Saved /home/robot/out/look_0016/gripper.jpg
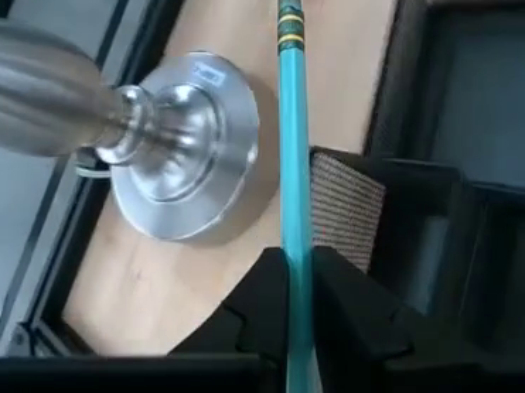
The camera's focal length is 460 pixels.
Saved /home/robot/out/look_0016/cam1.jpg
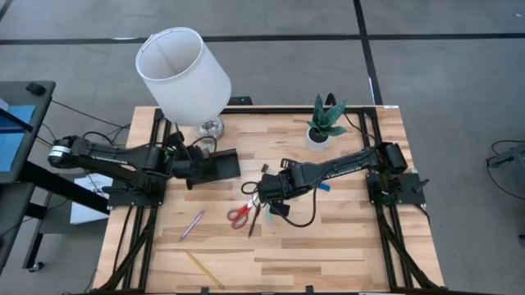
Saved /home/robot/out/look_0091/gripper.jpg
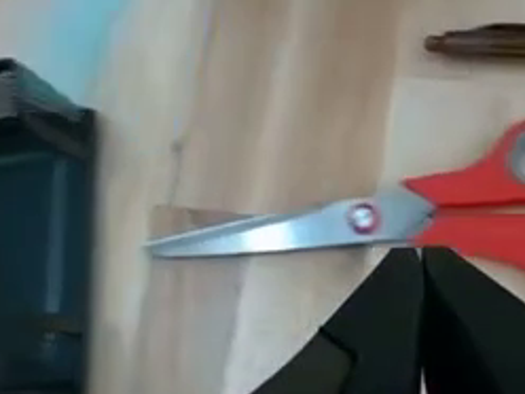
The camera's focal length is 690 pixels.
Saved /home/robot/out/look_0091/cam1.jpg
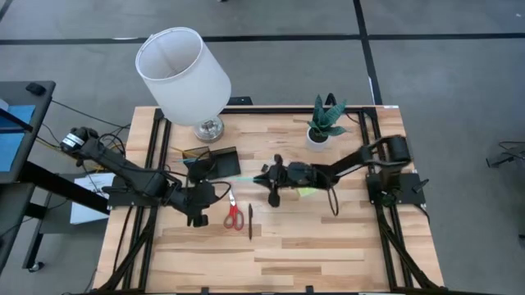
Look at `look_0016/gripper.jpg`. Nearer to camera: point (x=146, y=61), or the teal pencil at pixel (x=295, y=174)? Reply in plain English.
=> That's the teal pencil at pixel (x=295, y=174).
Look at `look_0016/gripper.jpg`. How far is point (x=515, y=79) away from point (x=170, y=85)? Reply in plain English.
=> I get 20.1cm.
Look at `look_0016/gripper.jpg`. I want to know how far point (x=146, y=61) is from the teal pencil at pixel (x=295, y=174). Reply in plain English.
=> Best guess: 29.4cm.
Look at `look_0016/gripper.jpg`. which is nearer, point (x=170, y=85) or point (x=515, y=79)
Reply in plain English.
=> Point (x=515, y=79), by the look of it.
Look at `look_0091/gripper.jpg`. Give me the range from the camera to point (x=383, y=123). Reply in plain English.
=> About 25.3cm.
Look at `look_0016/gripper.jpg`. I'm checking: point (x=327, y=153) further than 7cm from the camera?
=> Yep
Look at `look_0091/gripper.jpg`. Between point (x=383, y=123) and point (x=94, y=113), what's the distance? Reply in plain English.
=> Estimated: 11.4cm.
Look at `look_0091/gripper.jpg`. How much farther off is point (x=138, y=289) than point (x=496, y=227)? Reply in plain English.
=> Looks like 3.5cm.
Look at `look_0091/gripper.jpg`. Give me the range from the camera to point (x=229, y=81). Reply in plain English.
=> Around 27.4cm.
